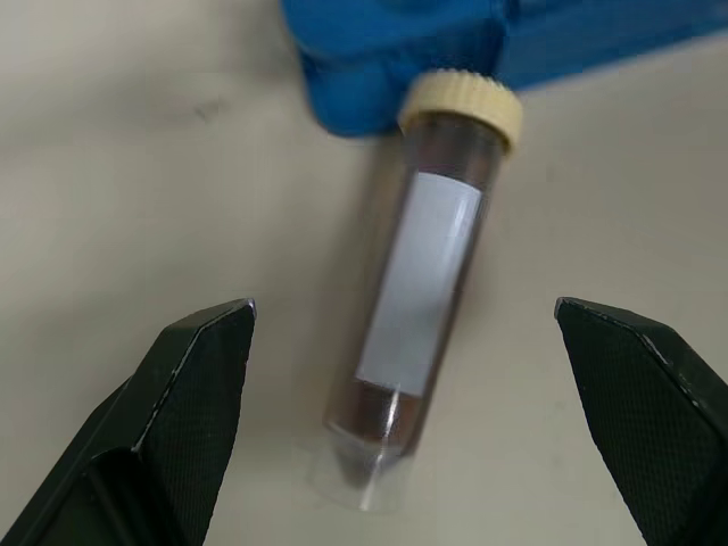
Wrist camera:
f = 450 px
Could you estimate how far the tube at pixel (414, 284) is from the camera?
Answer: 4.6 in
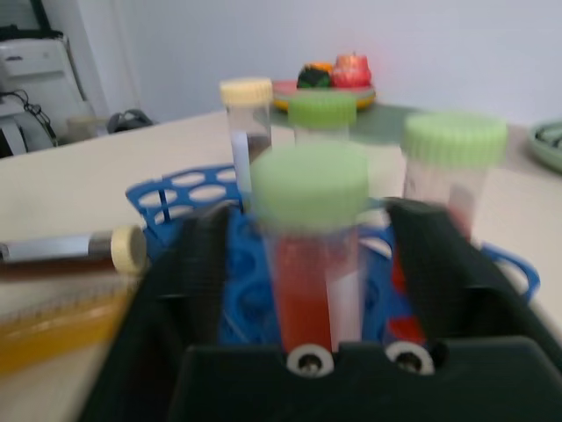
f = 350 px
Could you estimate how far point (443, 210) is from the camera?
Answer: 3.7 in
